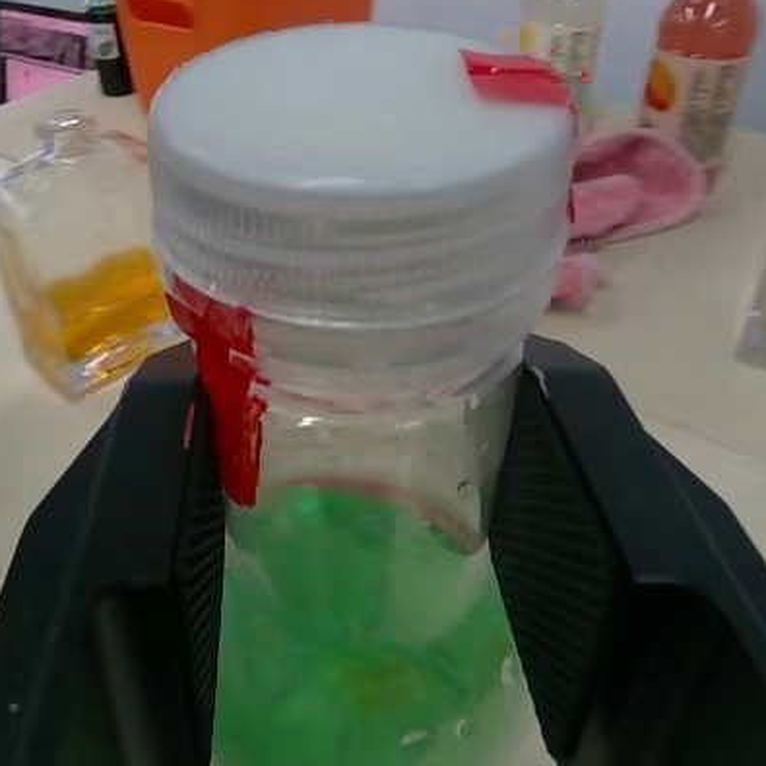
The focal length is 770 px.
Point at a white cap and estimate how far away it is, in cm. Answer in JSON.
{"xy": [346, 194], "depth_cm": 5.8}
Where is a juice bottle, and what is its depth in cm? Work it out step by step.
Position in the image: (708, 28)
Edges: (663, 19), (752, 44)
Size in the image = sqrt((752 - 663)^2 + (44 - 19)^2) = 92 px
Actual size ≈ 5.9 cm
Distance from the camera = focal length * actual size / size in the image = 770 * 5.9 / 92 = 49.4 cm
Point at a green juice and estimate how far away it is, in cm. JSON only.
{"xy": [369, 654], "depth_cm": 8.8}
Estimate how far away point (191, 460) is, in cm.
6.6
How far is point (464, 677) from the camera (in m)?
0.092
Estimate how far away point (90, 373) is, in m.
0.413
